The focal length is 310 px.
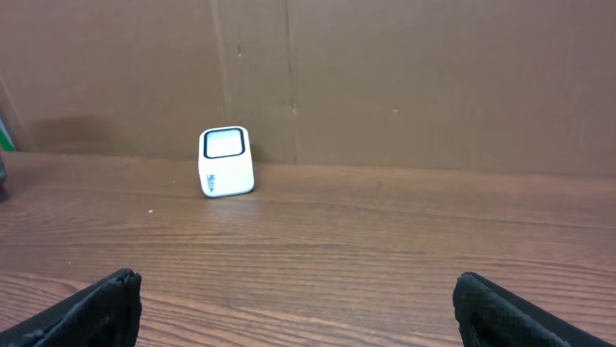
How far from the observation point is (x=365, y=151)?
62.0cm

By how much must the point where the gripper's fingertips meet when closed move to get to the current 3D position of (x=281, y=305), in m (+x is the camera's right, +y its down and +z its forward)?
(-0.024, 0.102, 0.226)

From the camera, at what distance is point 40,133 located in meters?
0.81

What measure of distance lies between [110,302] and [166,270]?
0.33m

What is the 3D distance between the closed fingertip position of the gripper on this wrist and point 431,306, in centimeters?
26.7

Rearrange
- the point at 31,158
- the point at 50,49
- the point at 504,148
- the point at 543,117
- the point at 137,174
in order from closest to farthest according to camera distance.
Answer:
the point at 543,117 → the point at 504,148 → the point at 137,174 → the point at 50,49 → the point at 31,158

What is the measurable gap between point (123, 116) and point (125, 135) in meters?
0.05

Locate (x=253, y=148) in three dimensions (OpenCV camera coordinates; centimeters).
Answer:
(-11.1, -5.0, 67.7)

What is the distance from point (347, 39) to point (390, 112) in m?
0.15

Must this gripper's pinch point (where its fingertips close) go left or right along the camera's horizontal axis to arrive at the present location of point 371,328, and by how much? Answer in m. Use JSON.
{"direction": "right", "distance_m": 0.062}

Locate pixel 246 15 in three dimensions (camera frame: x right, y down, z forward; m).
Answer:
(-0.105, -0.282, 0.562)

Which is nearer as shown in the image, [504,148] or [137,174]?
[504,148]

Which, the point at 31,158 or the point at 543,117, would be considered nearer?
the point at 543,117

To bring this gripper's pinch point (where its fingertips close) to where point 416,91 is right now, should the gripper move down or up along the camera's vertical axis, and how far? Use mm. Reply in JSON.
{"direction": "up", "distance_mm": 178}

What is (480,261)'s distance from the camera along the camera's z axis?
0.36 m

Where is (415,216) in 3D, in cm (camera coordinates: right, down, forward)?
(16.1, 6.5, 45.6)

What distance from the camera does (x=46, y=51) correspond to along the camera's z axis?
2.306ft

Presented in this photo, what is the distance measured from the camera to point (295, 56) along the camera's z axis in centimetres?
57.3

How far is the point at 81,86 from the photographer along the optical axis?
720 mm

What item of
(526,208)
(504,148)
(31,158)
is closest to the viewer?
(526,208)

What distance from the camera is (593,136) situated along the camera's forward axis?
0.52 metres

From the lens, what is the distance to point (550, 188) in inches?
20.11

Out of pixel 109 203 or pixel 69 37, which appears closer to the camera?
pixel 109 203

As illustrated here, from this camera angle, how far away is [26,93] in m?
0.77

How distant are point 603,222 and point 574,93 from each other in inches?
8.22

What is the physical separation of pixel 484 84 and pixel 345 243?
0.36 m

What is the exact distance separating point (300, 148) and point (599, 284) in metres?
0.48
